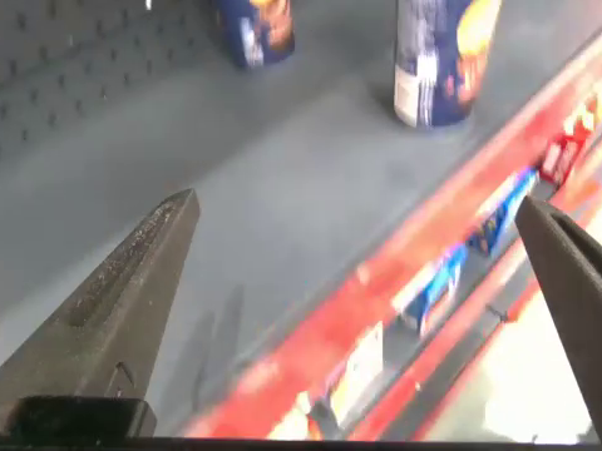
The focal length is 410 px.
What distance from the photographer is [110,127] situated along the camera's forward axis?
14.04 inches

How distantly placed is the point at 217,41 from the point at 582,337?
436 millimetres

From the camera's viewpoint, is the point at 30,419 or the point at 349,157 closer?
the point at 30,419

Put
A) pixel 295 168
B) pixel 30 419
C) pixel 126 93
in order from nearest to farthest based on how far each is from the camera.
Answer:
pixel 30 419, pixel 295 168, pixel 126 93

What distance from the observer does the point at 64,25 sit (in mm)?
340

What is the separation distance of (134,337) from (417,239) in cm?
21.5

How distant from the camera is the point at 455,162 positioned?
0.971ft

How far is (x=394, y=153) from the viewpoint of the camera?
0.30m

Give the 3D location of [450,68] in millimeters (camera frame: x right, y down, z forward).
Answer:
(103, -108, 276)

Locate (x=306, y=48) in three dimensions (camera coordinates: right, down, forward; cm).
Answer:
(0.7, -18.1, 41.9)

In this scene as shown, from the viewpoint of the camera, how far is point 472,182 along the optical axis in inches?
11.49

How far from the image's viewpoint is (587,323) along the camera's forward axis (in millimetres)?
86

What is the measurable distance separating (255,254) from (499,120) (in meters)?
0.23

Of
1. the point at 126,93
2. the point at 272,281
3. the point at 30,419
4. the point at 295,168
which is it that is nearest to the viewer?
the point at 30,419

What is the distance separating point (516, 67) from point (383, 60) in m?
0.12

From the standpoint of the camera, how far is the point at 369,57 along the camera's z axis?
0.40 meters

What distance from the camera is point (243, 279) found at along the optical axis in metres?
0.25

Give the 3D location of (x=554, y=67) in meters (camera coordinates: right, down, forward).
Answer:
(0.238, -0.149, 0.369)

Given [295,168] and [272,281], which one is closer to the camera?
[272,281]

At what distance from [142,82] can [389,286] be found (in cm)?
30.3

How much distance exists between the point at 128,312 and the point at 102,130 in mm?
315

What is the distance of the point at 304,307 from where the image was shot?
23.1 centimetres

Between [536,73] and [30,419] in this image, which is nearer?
[30,419]
